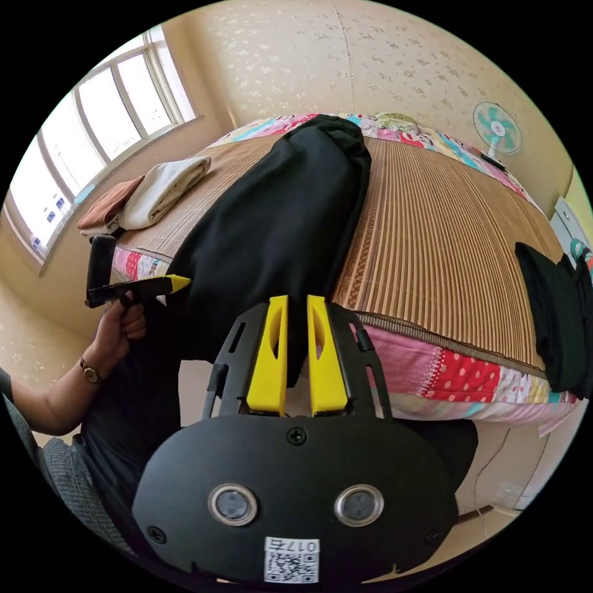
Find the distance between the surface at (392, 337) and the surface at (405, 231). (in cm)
16.5

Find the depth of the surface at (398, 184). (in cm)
29.3

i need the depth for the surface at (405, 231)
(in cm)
21.7

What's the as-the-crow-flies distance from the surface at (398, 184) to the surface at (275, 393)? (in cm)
43.2

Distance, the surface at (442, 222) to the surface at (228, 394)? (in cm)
36.9

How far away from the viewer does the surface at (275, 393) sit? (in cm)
6.1

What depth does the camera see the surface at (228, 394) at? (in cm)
5.9

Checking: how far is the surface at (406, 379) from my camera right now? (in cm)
14.6

